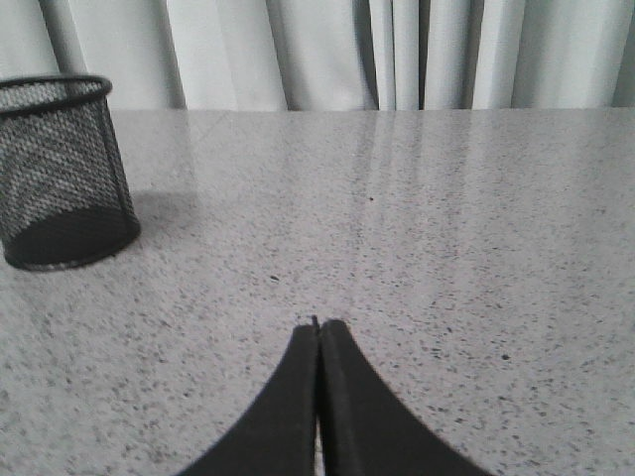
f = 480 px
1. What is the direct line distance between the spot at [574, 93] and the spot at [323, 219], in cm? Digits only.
42.0
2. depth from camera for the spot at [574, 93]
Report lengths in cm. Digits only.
58.8
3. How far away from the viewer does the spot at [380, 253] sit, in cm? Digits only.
29.7
